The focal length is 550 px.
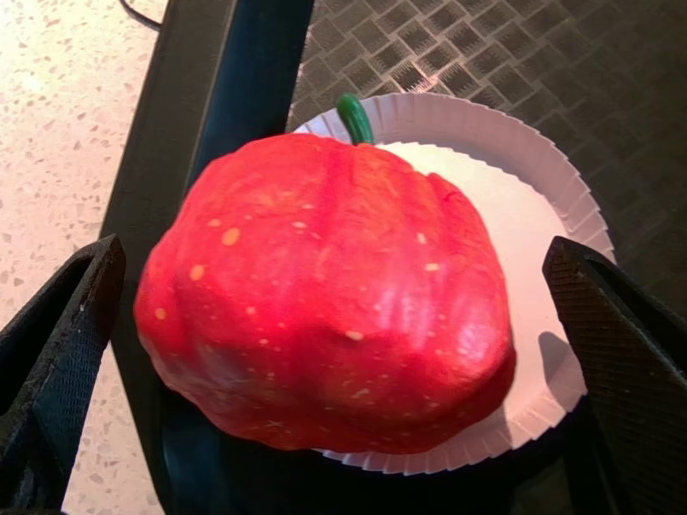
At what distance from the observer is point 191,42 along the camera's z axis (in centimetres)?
17.8

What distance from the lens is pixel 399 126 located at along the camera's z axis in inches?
7.37

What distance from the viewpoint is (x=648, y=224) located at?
181mm

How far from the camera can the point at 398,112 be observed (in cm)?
18.6

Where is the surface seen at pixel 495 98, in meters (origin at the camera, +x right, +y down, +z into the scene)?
(0.052, -0.055, 0.198)

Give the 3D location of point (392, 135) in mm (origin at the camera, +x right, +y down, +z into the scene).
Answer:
(16, -41, 189)

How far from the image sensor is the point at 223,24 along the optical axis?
0.177 meters

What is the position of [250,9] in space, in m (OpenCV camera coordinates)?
(-0.031, -0.083, 0.185)

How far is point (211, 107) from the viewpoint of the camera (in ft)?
0.562

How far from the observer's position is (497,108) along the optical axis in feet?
0.648

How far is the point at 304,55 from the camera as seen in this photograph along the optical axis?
214 mm

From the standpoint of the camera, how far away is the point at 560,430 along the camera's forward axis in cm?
16.7

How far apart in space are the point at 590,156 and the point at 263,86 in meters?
0.112
